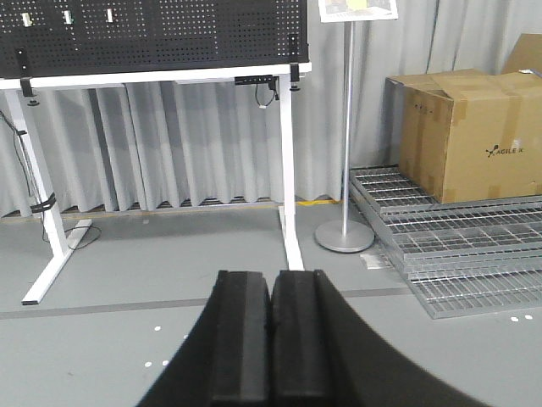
The depth at the grey floor near column 128, row 339 is 1.45 m.
The depth at pixel column 417, row 119 is 1.94 m.
The depth at pixel column 66, row 163 is 2.21 m.
